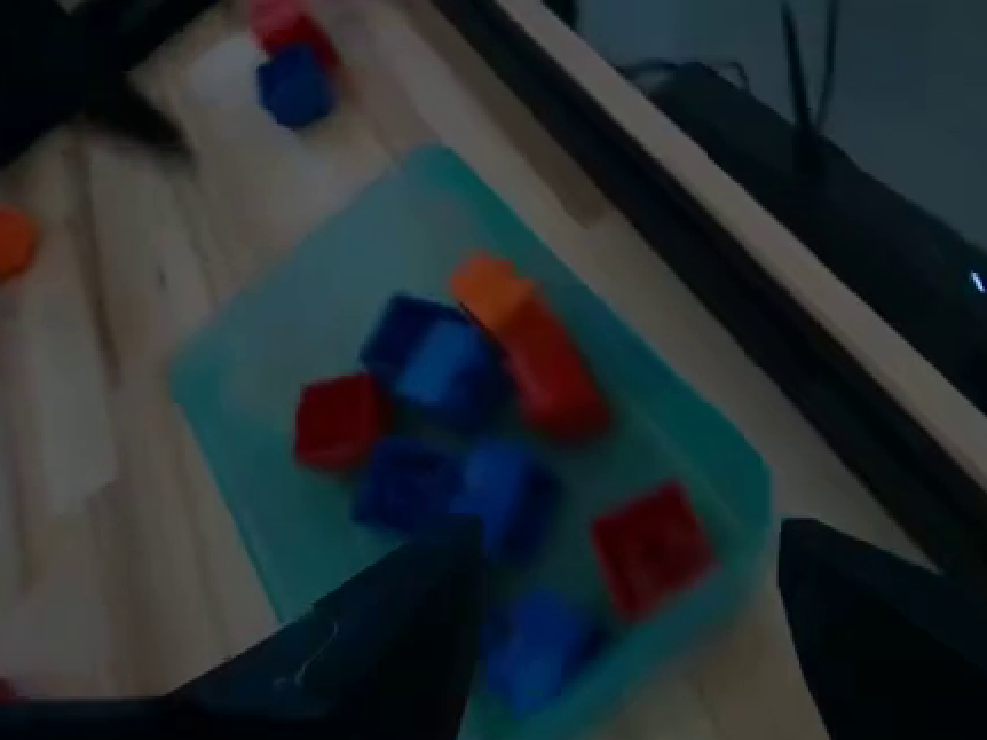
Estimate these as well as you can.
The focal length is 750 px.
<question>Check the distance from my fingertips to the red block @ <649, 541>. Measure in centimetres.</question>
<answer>11.2 centimetres</answer>
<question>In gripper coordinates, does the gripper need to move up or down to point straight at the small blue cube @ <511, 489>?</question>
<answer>down</answer>
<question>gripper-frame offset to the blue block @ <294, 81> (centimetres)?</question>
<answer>15.5 centimetres left / 8.4 centimetres up / 32.7 centimetres forward</answer>
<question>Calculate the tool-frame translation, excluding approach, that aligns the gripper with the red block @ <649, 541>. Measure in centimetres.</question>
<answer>1.3 centimetres right / 5.6 centimetres down</answer>
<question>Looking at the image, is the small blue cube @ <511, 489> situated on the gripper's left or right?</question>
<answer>left</answer>
